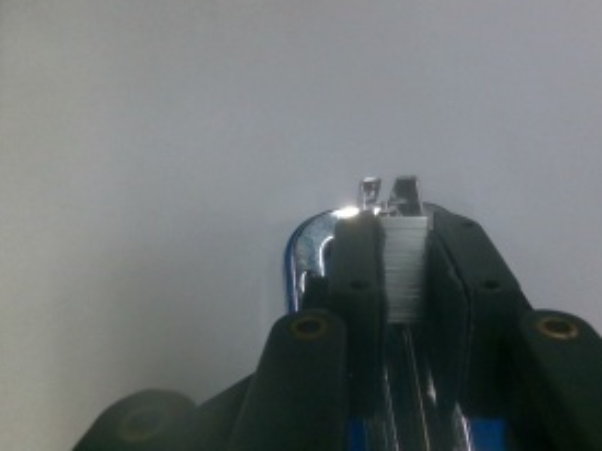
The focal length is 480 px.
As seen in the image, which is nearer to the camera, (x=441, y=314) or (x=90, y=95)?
(x=441, y=314)

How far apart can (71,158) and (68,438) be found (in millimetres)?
91

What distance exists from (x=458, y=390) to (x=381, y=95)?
0.427 ft

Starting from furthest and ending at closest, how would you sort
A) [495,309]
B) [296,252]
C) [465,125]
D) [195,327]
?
[465,125]
[195,327]
[296,252]
[495,309]

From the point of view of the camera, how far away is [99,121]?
181 millimetres

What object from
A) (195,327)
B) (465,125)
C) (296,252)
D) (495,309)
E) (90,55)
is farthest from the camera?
(90,55)

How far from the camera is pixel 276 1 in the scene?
7.91 inches

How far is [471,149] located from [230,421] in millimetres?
137

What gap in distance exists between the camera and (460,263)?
0.078 meters

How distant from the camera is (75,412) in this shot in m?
0.141

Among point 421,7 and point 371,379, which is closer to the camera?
point 371,379

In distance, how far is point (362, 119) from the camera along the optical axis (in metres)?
0.175

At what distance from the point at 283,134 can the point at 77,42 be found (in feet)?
0.302

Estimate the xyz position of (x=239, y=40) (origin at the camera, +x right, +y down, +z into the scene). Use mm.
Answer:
(-24, -74, 193)

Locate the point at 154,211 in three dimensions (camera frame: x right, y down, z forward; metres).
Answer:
(-0.048, -0.005, 0.165)

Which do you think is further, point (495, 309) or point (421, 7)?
point (421, 7)

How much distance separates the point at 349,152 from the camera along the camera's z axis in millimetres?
169

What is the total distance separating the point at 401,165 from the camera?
16.6cm

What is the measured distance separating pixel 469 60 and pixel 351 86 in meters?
0.050

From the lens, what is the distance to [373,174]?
0.165 m

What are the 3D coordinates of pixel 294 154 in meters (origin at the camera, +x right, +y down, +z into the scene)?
(-0.002, -0.025, 0.170)

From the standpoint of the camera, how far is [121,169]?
0.172 m

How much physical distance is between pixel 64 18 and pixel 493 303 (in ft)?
0.671
